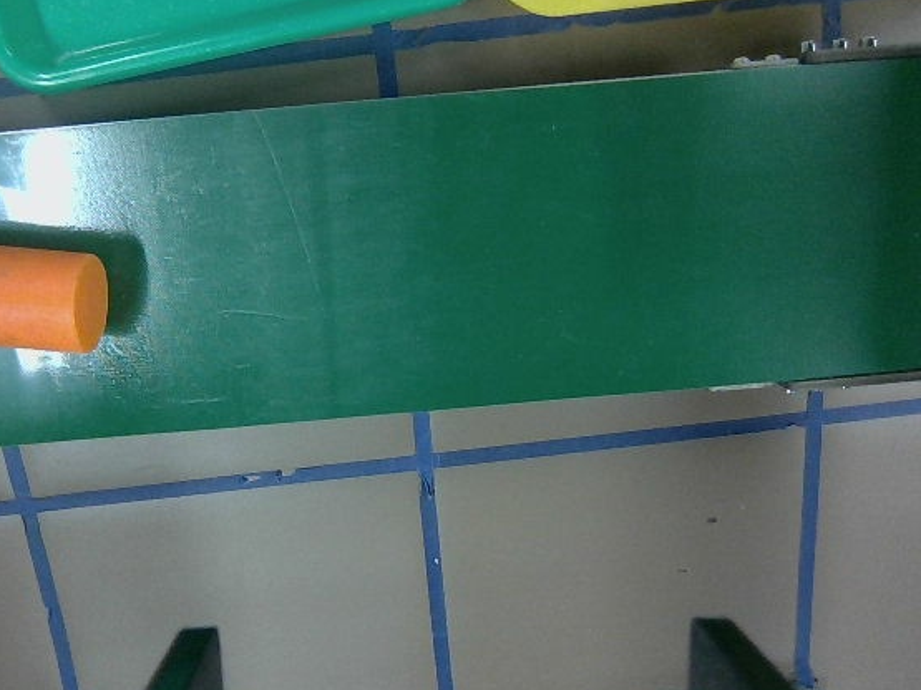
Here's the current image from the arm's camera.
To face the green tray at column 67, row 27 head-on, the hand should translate 18 centimeters left and 20 centimeters up.
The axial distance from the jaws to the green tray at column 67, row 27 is 26 centimeters.
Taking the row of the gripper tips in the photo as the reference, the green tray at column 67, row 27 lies above it.
